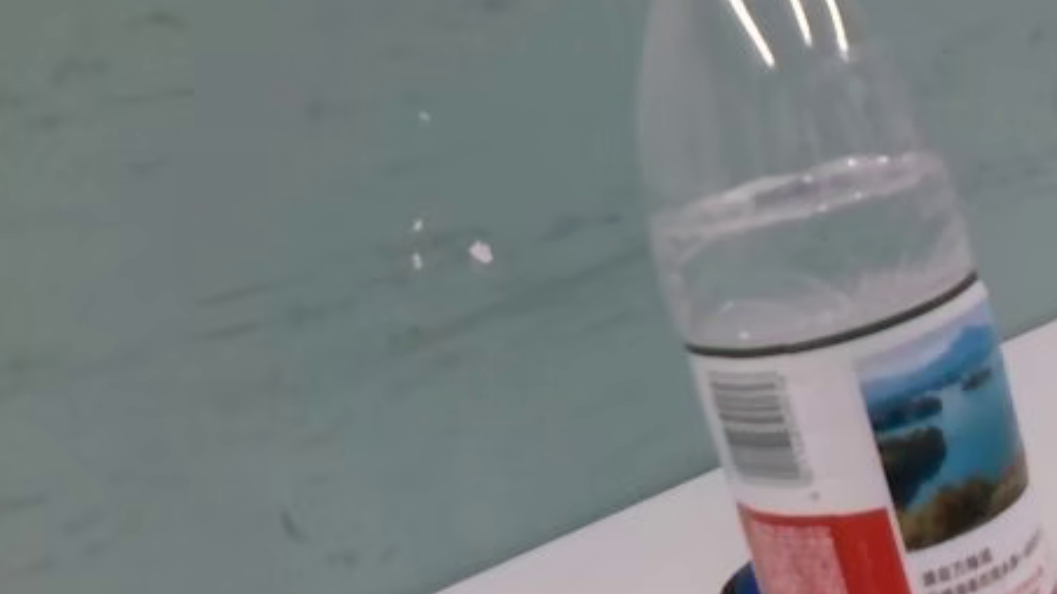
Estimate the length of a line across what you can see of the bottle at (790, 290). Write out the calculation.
Real size ≈ 6.2 cm
Edges: (676, 326), (966, 236)
Size in pixels = √((966 - 676)² + (326 - 236)²) = 304 px
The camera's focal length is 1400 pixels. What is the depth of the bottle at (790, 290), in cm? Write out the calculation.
Distance from the camera = focal length × real size / size in pixels = 1400 × 6.2 / 304 = 28.6 cm
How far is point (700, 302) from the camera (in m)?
0.289
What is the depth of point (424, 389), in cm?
56.1
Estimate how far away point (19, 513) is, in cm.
50.7
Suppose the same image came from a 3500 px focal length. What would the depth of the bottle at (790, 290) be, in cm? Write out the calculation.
Distance from the camera = focal length × real size / size in pixels = 3500 × 6.2 / 304 = 71.4 cm
